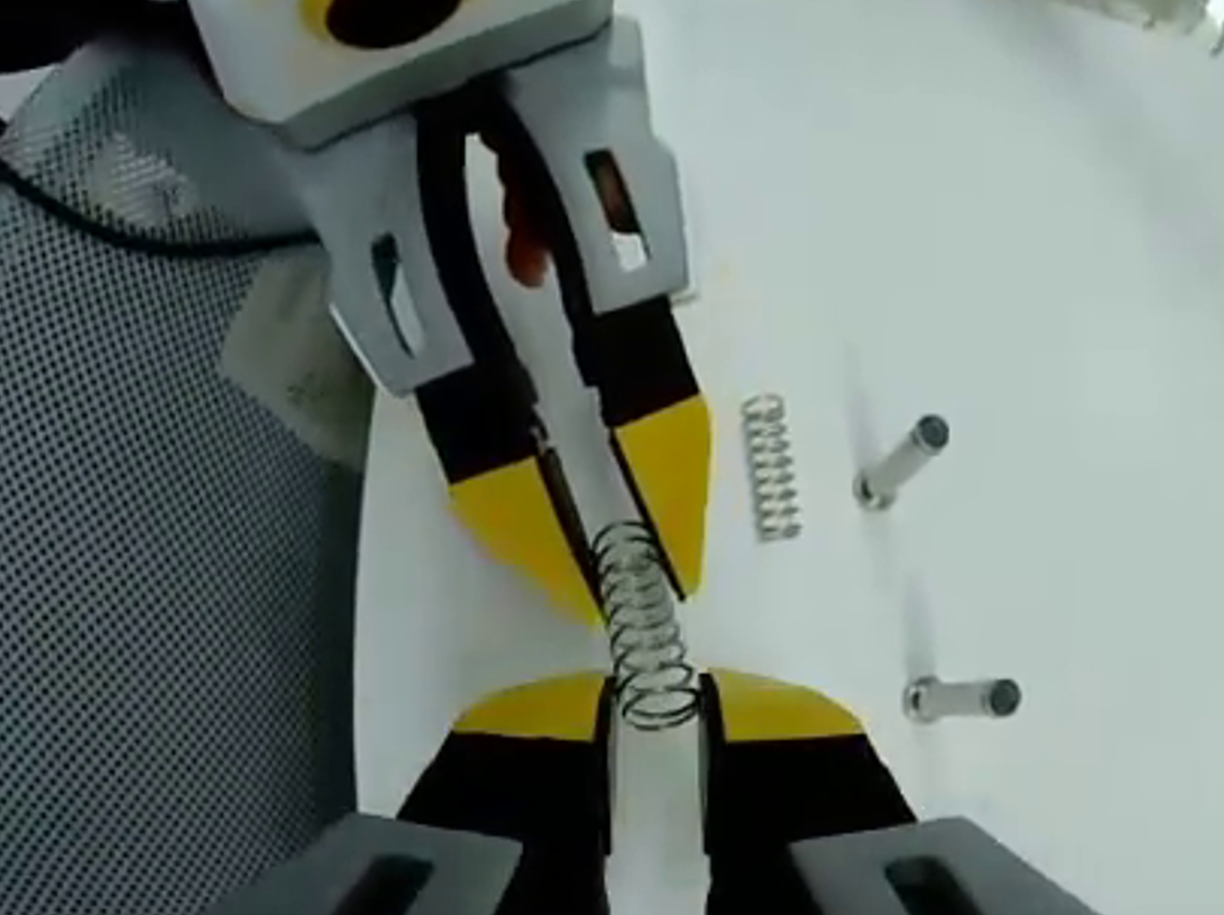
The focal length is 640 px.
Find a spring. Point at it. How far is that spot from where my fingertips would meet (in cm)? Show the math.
Where the fingertips would meet: pixel (652, 694), depth ~ 12.5 cm
Spring: pixel (769, 439), depth ~ 23.9 cm
Ahead = object depth - fingertip depth = 23.9 - 12.5 = 11.4 cm
Right of the fingertips ~ 4.7 cm
Down from the fingertips ~ -4.7 cm
Straight-line distance = sqrt(ahead**2 + right**2 + down**2) = sqrt(11.4**2 + 4.7**2 + (-4.7)**2) = 13.2 cm
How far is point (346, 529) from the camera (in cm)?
25.4
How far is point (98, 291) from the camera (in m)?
0.16
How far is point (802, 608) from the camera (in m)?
0.21
